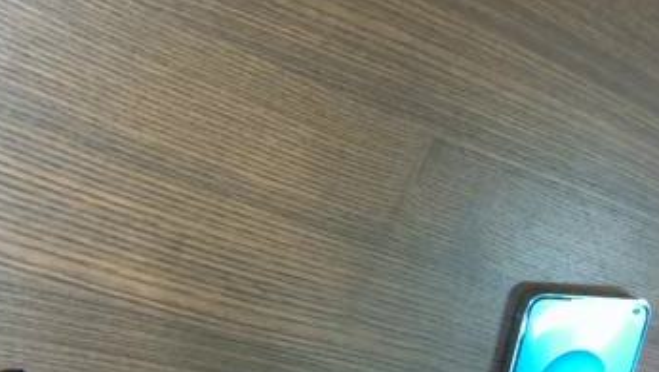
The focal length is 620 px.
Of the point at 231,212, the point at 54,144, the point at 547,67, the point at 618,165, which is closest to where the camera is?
the point at 54,144

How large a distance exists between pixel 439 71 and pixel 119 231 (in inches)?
5.31

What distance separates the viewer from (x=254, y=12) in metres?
0.22

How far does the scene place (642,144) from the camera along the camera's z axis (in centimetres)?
28.0

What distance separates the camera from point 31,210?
0.21 m

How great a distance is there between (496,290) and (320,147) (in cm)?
10.6

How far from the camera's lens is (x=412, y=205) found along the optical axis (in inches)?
9.95

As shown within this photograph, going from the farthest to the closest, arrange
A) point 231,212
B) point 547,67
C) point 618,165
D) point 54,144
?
point 618,165 > point 547,67 > point 231,212 > point 54,144

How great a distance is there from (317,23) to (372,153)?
0.05 m

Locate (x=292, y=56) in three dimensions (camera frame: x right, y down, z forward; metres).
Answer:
(-0.013, -0.047, 0.226)

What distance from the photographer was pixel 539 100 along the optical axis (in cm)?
25.9

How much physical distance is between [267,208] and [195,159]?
33mm

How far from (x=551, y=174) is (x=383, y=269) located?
0.283 feet

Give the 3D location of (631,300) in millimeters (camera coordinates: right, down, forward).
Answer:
(143, 54, 288)

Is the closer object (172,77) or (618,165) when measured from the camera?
(172,77)

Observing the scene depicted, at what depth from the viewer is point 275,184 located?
23.4 cm

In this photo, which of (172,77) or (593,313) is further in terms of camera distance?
(593,313)

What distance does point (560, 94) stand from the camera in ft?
0.86

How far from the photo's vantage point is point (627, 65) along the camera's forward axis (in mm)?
269

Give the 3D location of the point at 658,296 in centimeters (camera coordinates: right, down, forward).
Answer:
(16.4, 5.5, 30.3)

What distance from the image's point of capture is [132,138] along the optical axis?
0.707 feet

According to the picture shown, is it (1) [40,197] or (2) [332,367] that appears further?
(2) [332,367]

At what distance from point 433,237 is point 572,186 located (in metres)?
0.07
